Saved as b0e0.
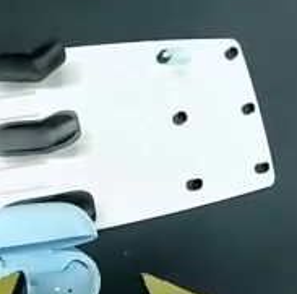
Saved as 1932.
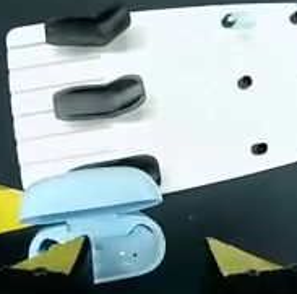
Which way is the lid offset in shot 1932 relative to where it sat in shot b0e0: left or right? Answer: right
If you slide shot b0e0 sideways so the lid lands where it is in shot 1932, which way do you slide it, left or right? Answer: right
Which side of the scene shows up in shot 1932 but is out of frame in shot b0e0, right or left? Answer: left
